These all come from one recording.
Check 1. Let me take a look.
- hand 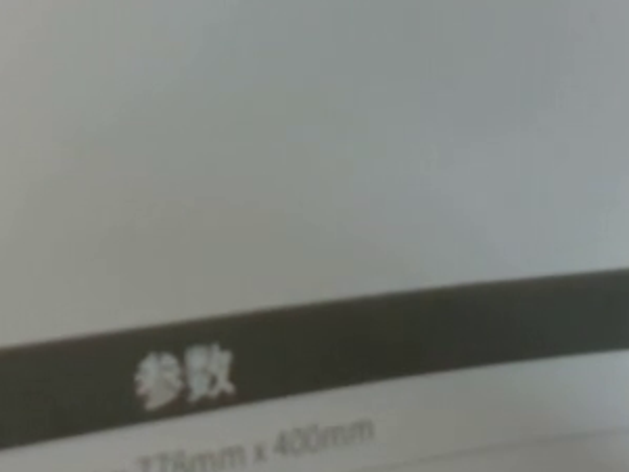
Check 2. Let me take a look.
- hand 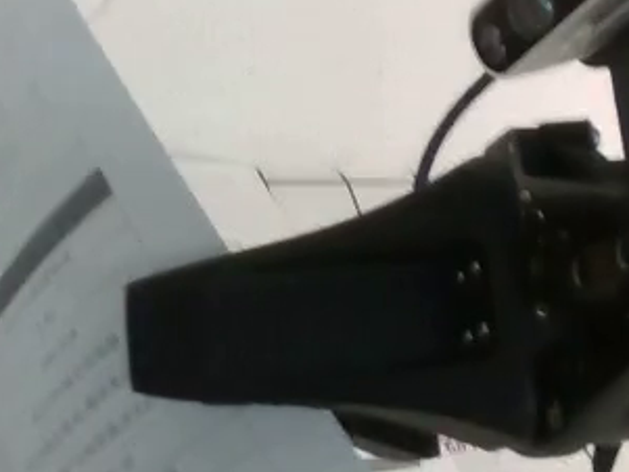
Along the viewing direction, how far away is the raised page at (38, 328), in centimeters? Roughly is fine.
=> Roughly 30 cm.
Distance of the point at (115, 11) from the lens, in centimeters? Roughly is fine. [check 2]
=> 51 cm, roughly.
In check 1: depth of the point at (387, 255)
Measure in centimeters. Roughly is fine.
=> 13 cm or so.
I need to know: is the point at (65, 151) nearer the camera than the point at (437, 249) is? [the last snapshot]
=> nope
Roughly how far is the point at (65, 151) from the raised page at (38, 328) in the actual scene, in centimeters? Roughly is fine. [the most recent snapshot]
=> roughly 4 cm
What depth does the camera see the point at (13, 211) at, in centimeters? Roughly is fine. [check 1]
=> Around 11 cm.
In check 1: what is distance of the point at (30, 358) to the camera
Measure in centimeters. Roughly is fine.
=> 11 cm from the camera.
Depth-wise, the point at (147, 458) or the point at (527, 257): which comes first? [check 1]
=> The point at (147, 458) is closest.
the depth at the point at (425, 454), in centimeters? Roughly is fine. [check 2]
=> Its depth is about 29 cm.
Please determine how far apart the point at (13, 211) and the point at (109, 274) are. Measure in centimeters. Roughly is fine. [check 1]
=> Roughly 1 cm in a straight line.
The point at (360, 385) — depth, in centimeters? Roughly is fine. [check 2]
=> 24 cm from the camera.
